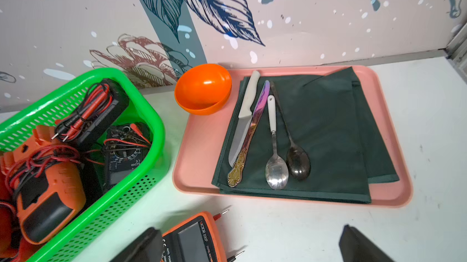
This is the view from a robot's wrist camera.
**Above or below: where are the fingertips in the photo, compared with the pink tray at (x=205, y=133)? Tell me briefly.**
In the photo, the fingertips are below the pink tray at (x=205, y=133).

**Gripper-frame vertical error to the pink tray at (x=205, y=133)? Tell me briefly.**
Go 0.084 m down.

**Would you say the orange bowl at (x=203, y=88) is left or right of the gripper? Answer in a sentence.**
The lateral correction needed for the orange bowl at (x=203, y=88) is to the left.

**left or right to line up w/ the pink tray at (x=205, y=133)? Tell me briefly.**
The pink tray at (x=205, y=133) lies to the gripper's left.

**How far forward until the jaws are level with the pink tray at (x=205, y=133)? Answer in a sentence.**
The forward distance from the fingertips along the gripper's pointing direction to the pink tray at (x=205, y=133) is 0.265 m.

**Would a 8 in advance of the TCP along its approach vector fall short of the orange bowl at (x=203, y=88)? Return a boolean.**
true

